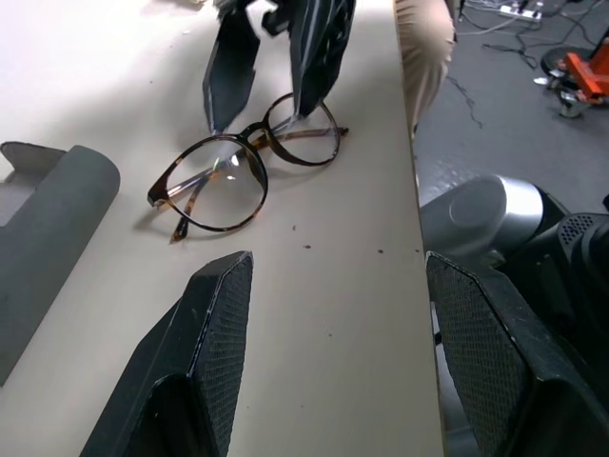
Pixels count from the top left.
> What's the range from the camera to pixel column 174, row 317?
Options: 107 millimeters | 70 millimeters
70 millimeters
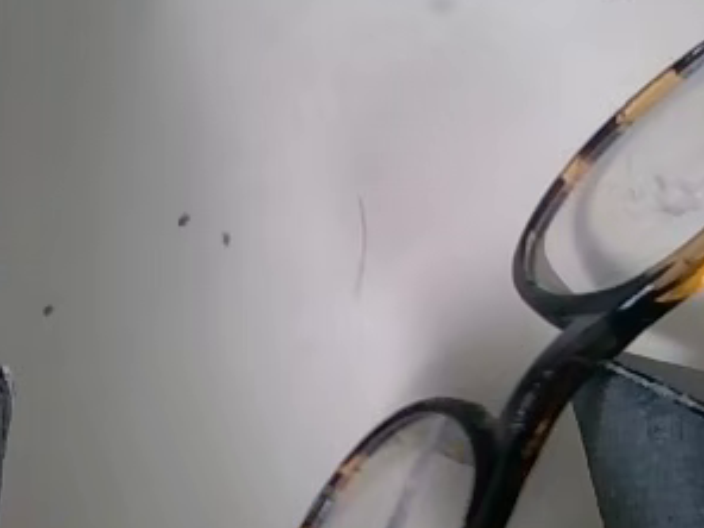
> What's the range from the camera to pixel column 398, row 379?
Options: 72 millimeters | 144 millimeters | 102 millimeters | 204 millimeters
144 millimeters
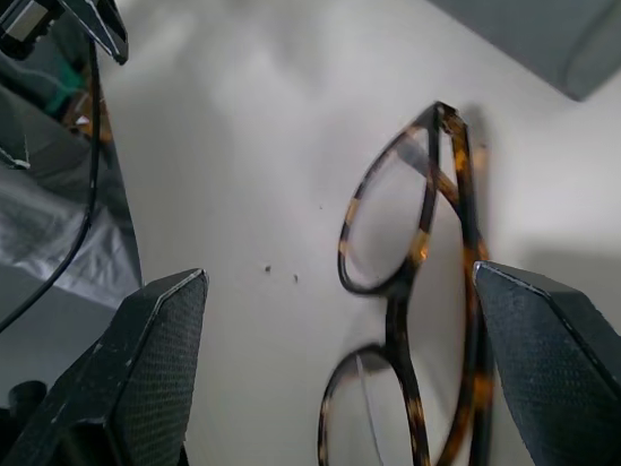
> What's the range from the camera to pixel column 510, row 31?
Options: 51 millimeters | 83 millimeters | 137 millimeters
137 millimeters
